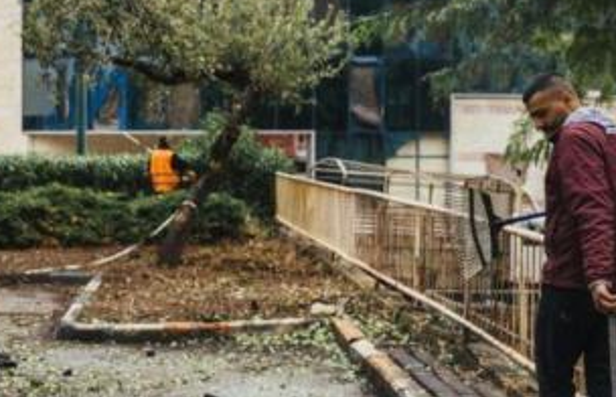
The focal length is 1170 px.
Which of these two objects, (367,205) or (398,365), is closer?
(398,365)

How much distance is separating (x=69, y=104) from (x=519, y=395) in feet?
103

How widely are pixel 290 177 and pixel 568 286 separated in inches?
607

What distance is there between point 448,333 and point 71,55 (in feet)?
27.9

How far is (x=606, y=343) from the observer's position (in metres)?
5.54

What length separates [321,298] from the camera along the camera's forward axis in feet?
43.6

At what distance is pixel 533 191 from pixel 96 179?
17.9m

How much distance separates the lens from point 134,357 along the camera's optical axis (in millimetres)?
10684

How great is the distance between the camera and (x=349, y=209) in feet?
49.1

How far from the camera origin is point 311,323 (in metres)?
11.9

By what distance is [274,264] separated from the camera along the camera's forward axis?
17031mm

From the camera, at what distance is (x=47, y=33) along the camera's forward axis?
16.8 metres

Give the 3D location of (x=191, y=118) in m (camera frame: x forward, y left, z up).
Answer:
(36.97, 3.68, 2.53)

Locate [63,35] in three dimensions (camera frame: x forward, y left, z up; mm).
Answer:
(16862, 3561, 2390)

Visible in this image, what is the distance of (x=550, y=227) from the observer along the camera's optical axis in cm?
552

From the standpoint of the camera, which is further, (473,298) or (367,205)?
(367,205)

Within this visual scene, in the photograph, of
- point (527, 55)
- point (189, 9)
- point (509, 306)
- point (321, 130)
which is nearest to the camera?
point (509, 306)

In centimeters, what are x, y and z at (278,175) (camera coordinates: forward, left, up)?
(2227, 56, 44)

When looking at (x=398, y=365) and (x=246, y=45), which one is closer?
(x=398, y=365)

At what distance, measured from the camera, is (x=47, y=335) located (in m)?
11.9

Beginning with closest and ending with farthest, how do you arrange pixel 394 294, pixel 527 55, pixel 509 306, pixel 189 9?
pixel 509 306 < pixel 527 55 < pixel 394 294 < pixel 189 9

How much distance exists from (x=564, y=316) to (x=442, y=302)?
17.4ft

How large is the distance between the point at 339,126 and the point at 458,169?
4.08 m
